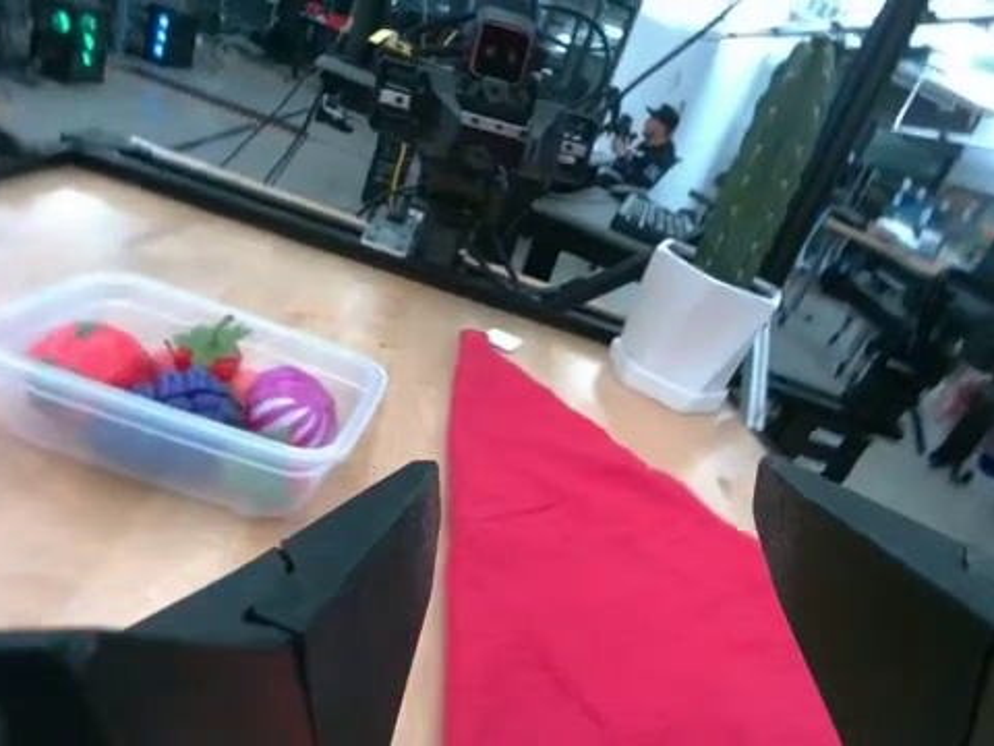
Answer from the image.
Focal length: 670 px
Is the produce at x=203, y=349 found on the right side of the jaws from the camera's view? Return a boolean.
false

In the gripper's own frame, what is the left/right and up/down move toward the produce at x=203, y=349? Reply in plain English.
The alignment correction needed for the produce at x=203, y=349 in gripper coordinates is 18.9 centimetres left and 4.9 centimetres down.

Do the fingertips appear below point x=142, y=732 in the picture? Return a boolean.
False.

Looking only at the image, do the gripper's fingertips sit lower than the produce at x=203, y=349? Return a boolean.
True.

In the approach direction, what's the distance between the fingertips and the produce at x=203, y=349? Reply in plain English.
For the fingertips to be even with the produce at x=203, y=349, the arm must advance 23.7 centimetres.

